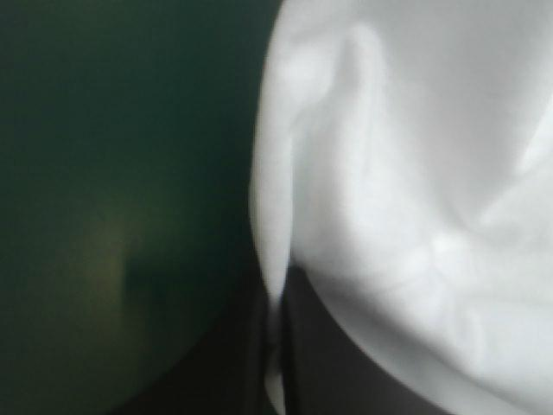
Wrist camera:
### What is the distance between the camera and pixel (521, 91)?
12.5 centimeters.

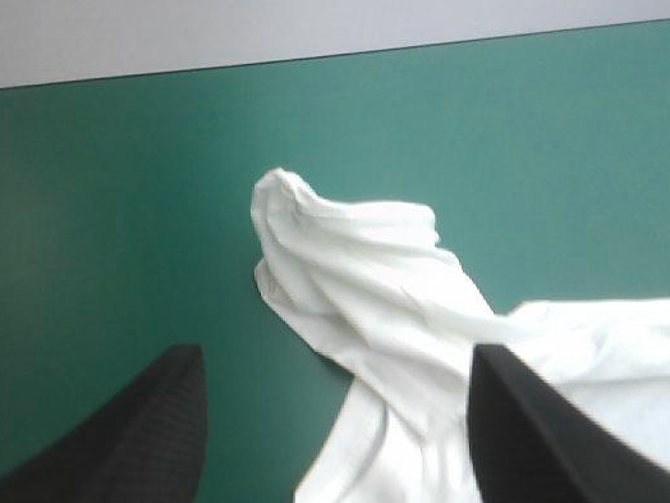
### What is the distance between the camera and the bunched sleeve at (353, 286)?
42.1 centimeters.

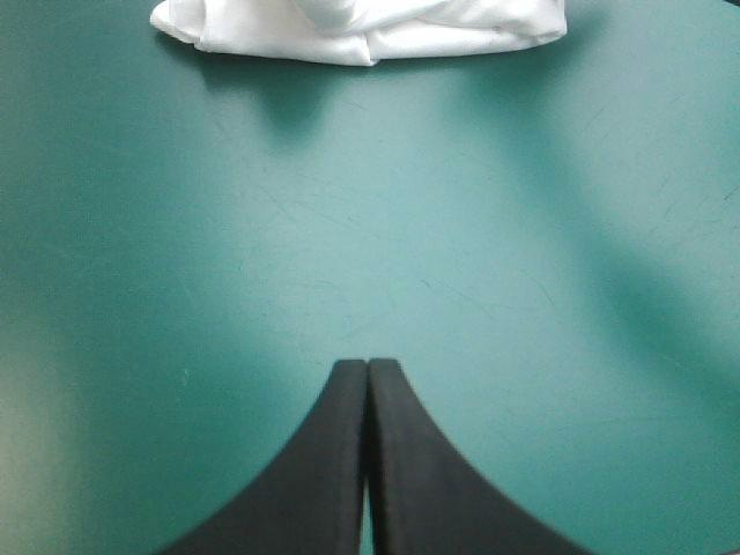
### What is the distance between the camera and the T-shirt at (359, 29)?
36.4 centimeters.

